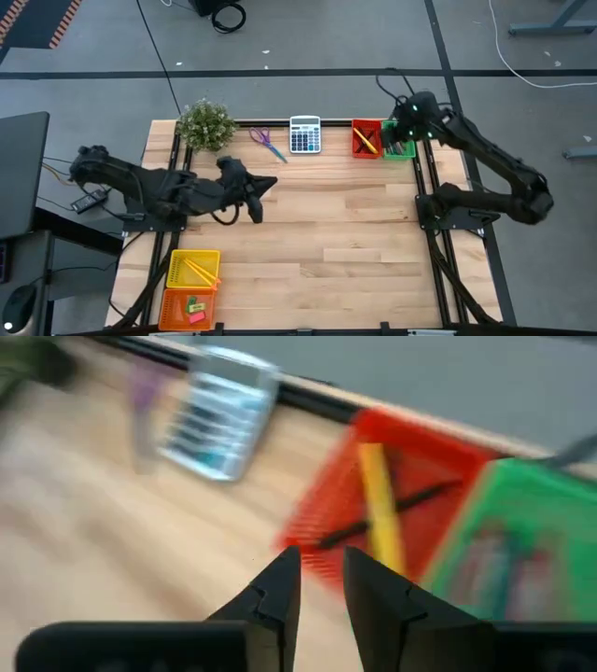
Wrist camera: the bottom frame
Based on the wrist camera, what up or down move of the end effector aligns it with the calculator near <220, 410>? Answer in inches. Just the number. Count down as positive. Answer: -1.4
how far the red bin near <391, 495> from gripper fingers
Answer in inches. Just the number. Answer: 7.7
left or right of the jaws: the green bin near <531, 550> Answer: right
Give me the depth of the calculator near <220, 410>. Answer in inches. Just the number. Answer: 14.5
